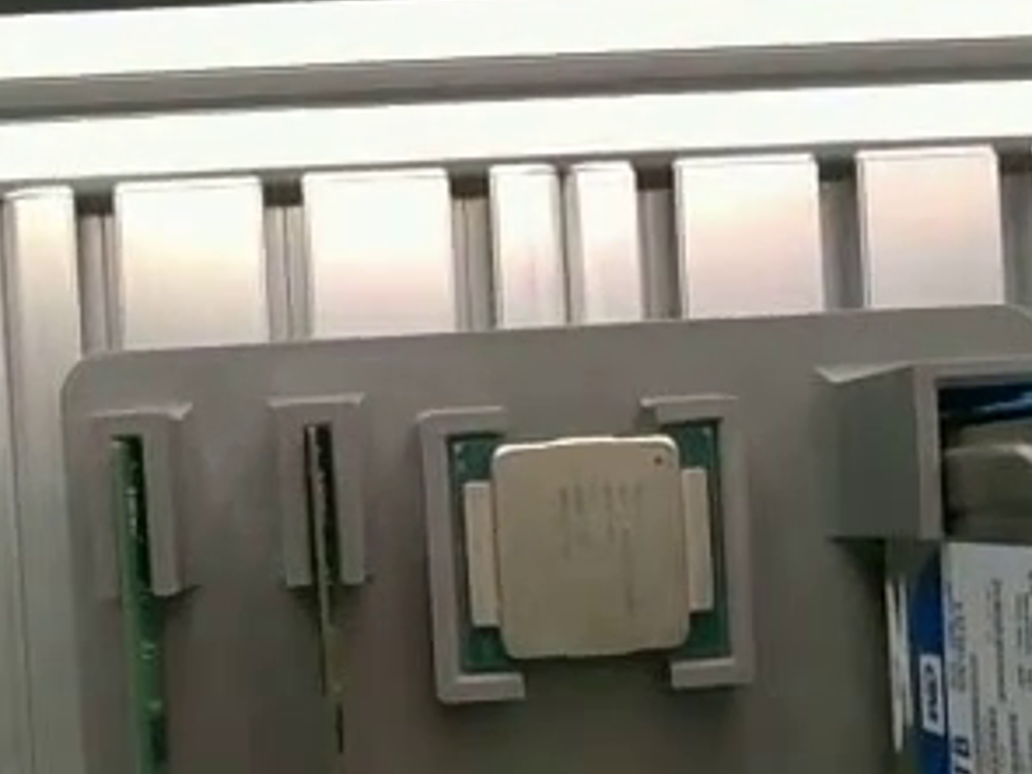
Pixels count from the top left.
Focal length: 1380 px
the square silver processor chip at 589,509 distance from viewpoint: 11 inches
